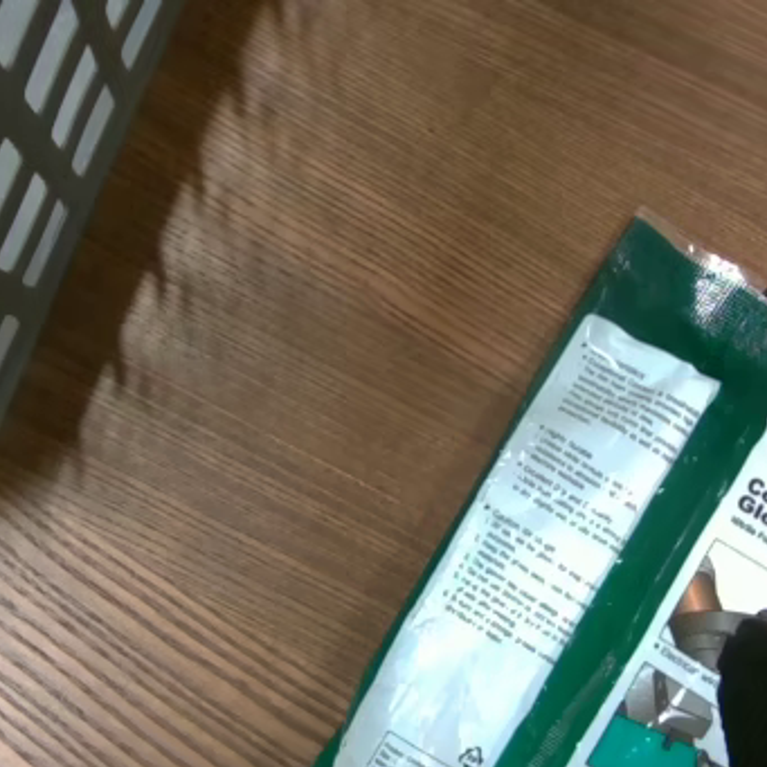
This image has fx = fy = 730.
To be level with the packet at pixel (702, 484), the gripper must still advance 0.140 meters.
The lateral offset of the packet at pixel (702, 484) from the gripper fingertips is 0.121 meters to the right.
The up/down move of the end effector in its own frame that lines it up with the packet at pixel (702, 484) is 0.060 meters down.
